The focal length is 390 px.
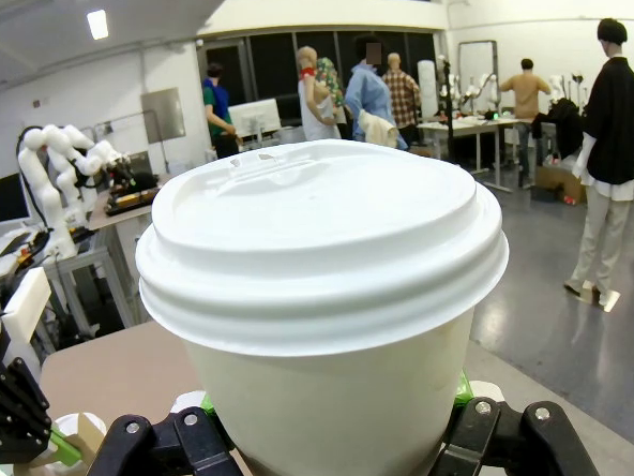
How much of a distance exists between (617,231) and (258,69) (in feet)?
19.452

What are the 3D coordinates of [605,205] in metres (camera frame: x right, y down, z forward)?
(1.729, -0.216, 1.884)

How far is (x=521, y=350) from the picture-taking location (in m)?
1.836

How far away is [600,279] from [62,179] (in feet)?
12.365

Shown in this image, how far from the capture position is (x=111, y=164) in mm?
2024

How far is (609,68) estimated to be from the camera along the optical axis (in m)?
1.535

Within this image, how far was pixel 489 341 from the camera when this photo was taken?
195.7 centimetres

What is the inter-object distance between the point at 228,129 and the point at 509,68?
5.159 m

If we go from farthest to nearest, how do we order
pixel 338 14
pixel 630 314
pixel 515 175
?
pixel 338 14 > pixel 515 175 > pixel 630 314

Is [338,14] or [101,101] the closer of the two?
[101,101]

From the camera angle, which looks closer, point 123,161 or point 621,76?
point 621,76

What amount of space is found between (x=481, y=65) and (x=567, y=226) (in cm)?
473.4

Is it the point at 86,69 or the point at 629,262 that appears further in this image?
the point at 86,69

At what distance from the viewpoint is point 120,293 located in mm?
2040

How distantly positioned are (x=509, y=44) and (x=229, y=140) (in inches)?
205.38

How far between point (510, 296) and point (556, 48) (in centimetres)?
507.4

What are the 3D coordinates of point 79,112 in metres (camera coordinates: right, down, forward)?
(-3.719, -2.020, 5.137)

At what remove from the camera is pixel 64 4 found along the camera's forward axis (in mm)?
2477

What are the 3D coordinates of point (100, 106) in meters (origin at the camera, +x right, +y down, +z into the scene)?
(-3.416, -2.109, 5.280)

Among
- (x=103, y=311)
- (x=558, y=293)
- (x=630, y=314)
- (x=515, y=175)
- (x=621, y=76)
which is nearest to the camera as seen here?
(x=621, y=76)

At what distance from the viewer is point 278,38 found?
6.215 meters

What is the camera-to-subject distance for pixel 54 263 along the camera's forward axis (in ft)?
5.799

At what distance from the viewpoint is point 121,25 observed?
3.858m
